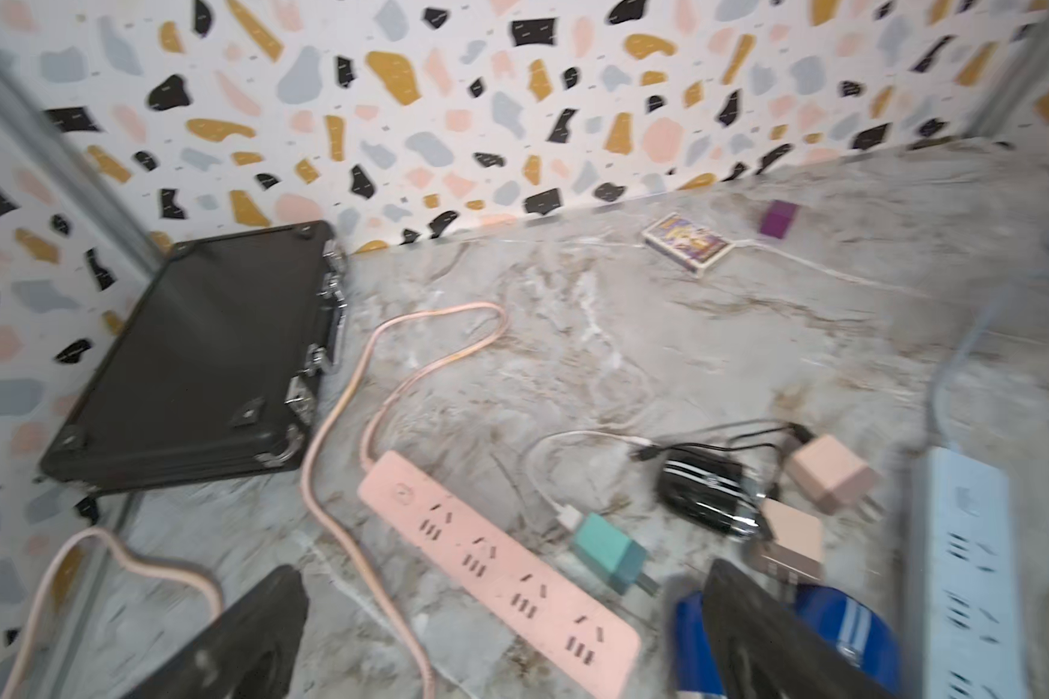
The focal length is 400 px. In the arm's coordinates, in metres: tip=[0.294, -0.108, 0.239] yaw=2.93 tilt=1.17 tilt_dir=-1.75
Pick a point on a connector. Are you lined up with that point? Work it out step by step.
Connector: at (607, 550)
Going straight down, the gripper lands at: (526, 667)
Offset right in the picture ≈ 0.058 m
Offset up in the picture ≈ 0.057 m
Picture right, in the arm's axes = (cos(yaw), sin(yaw)) = (cos(2.93), sin(2.93)) = (-0.978, 0.210)
Picture up, in the arm's axes = (-sin(yaw), cos(yaw)) = (-0.210, -0.978)
Move = offset right * picture right + offset up * picture up = 0.058 * (-0.978, 0.210) + 0.057 * (-0.210, -0.978) = (-0.069, -0.044) m
New position = tip + move = (0.294, -0.108) + (-0.069, -0.044) = (0.225, -0.152) m
Length of the move = sqrt((-0.069)^2 + (-0.044)^2) = 0.082 m
Lined up (within 0.02 m)? 0.082 >= 0.02, so no
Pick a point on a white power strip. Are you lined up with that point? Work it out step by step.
White power strip: at (962, 617)
Going straight down, the gripper lands at: (526, 667)
Offset right in the picture ≈ 0.267 m
Offset up in the picture ≈ 0.019 m
Picture right, in the arm's axes = (cos(yaw), sin(yaw)) = (cos(2.93), sin(2.93)) = (-0.978, 0.210)
Picture up, in the arm's axes = (-sin(yaw), cos(yaw)) = (-0.210, -0.978)
Move = offset right * picture right + offset up * picture up = 0.267 * (-0.978, 0.210) + 0.019 * (-0.210, -0.978) = (-0.265, 0.037) m
New position = tip + move = (0.294, -0.108) + (-0.265, 0.037) = (0.029, -0.071) m
Length of the move = sqrt((-0.265)^2 + 0.037^2) = 0.268 m
Lined up (within 0.02 m)? 0.268 >= 0.02, so no
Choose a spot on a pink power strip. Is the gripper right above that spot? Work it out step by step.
Pink power strip: at (535, 600)
Going straight down, the gripper lands at: (526, 667)
Offset right in the picture ≈ 0.009 m
Offset up in the picture ≈ 0.032 m
Picture right, in the arm's axes = (cos(yaw), sin(yaw)) = (cos(2.93), sin(2.93)) = (-0.978, 0.210)
Picture up, in the arm's axes = (-sin(yaw), cos(yaw)) = (-0.210, -0.978)
Move = offset right * picture right + offset up * picture up = 0.009 * (-0.978, 0.210) + 0.032 * (-0.210, -0.978) = (-0.016, -0.029) m
New position = tip + move = (0.294, -0.108) + (-0.016, -0.029) = (0.278, -0.137) m
Length of the move = sqrt((-0.016)^2 + (-0.029)^2) = 0.033 m
Lined up (within 0.02 m)? 0.033 >= 0.02, so no
